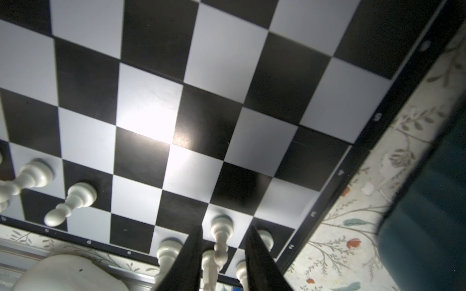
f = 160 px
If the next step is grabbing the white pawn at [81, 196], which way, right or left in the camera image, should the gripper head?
left

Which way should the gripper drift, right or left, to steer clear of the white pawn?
right

